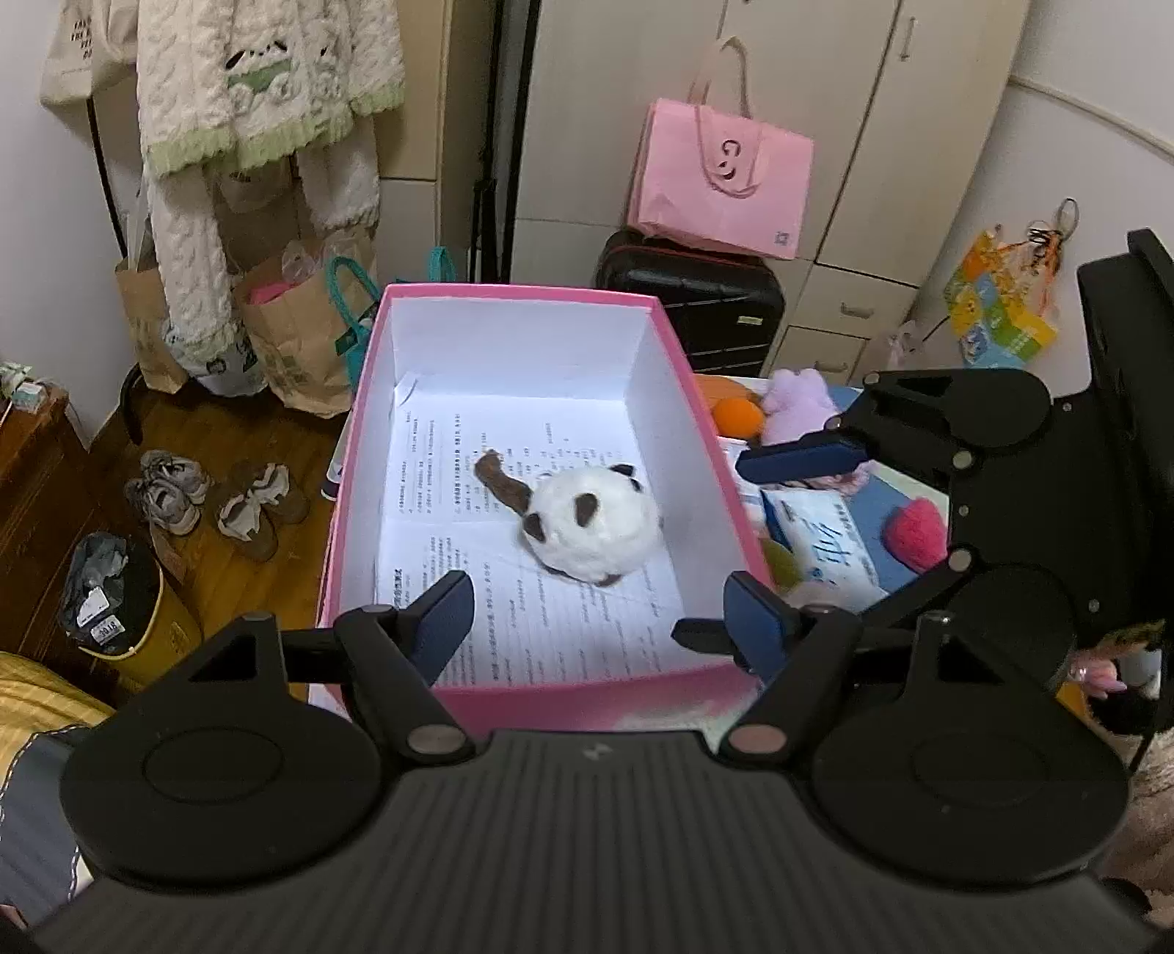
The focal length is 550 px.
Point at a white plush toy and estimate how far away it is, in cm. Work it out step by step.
Position in the image: (588, 521)
Endpoints: (561, 572), (571, 469)
Size in the image = √((571 - 561)² + (572 - 469)²) = 103 px
True size ≈ 6.2 cm
Distance = focal length × true size / size in the image = 550 × 6.2 / 103 = 33.1 cm
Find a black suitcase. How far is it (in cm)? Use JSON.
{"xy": [723, 303], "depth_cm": 95.4}
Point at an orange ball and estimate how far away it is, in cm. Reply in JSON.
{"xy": [739, 419], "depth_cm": 44.2}
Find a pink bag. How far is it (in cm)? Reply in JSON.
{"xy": [719, 183], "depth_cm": 88.6}
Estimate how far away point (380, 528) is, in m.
0.34
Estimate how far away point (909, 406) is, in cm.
18.3
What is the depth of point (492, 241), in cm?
123.9
